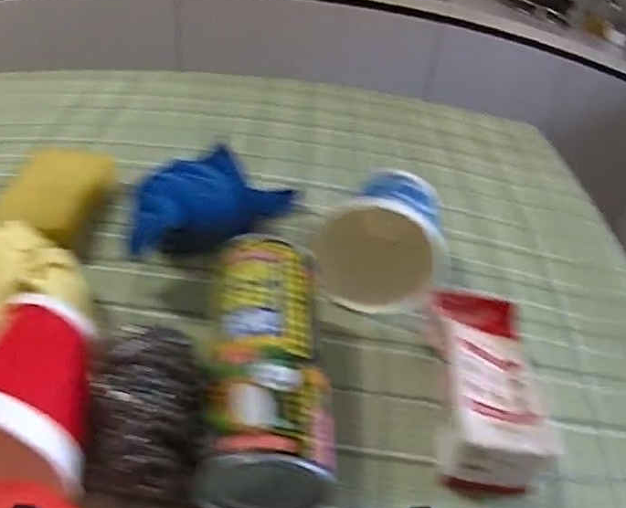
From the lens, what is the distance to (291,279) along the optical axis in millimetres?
258

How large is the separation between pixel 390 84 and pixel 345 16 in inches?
9.95

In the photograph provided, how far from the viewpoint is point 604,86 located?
161.6 centimetres

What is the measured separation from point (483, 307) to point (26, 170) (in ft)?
1.023

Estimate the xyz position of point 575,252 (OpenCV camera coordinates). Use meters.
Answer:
(0.215, -0.010, 0.423)

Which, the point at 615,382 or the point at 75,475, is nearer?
the point at 75,475

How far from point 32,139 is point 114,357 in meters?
0.315

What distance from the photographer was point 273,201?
1.232ft

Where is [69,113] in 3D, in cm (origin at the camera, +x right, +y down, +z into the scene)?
(-22.4, -14.3, 49.0)

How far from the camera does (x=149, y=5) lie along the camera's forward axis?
151.4 centimetres

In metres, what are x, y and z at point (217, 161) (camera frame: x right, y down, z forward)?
(-0.062, -0.063, 0.367)

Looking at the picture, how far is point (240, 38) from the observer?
1.586 m

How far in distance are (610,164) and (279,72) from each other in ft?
3.849

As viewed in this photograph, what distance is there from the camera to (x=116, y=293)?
303 mm

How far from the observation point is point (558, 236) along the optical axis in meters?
0.438

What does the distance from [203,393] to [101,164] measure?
22.5 centimetres

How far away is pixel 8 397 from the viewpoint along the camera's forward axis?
0.566 ft

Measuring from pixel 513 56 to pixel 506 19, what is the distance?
0.117 metres

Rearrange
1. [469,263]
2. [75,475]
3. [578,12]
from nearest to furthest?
[75,475] → [469,263] → [578,12]

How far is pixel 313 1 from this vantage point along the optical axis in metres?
1.516

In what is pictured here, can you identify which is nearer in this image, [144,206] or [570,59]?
[144,206]

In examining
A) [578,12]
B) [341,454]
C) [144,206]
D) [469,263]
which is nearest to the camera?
[341,454]

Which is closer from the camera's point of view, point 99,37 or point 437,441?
point 437,441
